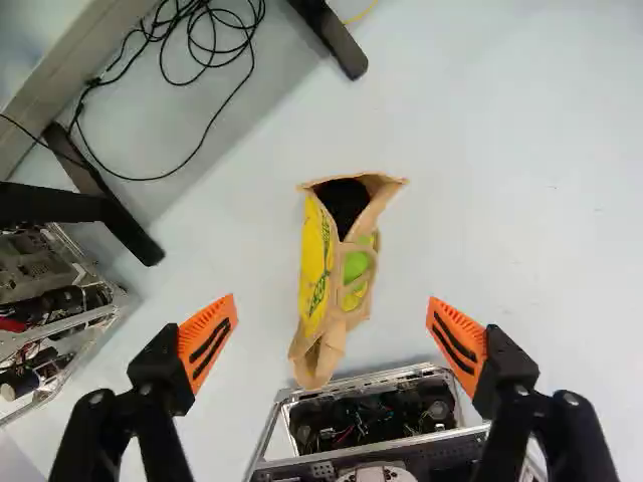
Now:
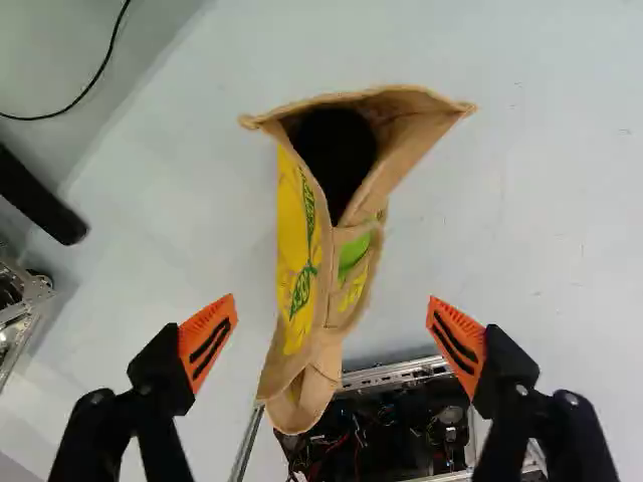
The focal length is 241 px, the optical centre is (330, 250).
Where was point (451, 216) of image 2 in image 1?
[428, 249]
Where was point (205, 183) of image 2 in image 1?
[253, 224]
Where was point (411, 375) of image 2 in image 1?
[404, 378]
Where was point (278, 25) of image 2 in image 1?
[309, 130]
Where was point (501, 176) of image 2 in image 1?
[461, 220]
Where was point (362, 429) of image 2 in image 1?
[364, 423]
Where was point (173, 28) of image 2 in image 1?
[243, 131]
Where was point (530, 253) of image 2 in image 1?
[493, 278]
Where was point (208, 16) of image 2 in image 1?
[266, 125]
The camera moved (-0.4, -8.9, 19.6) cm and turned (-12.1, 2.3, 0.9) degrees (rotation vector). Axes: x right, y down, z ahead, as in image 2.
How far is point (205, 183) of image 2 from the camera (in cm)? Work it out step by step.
In image 1: (253, 224)
Lens distortion: small
Corrected for the turn = (253, 224) rotated by (12.1, -2.3, -0.9) degrees = (237, 171)
Shift in x = 237 - 205 = 32 px
Pixels from centre = 237 - 330 = -93 px
Depth = (focal length × move right - pixels from centre × move ahead) / shift = (241 × (-0.4) - (-93) × 19.6) / 32 = (-96.4 - (-1822.8)) / 32 = 1726.4 / 32 = 54.0 cm
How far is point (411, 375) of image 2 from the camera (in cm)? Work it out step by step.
In image 1: (404, 378)
Lens distortion: small
Corrected for the turn = (404, 378) rotated by (12.1, -2.3, -0.9) degrees = (389, 317)
Shift in y = 317 - 375 = -58 px
Pixels from centre = 317 - 250 = 67 px
Depth = (focal length × move down - pixels from centre × move ahead) / shift = (241 × (-8.9) - 67 × 19.6) / (-58) = (-2144.9 - 1313.2) / (-58) = -3458.1 / (-58) = 59.6 cm
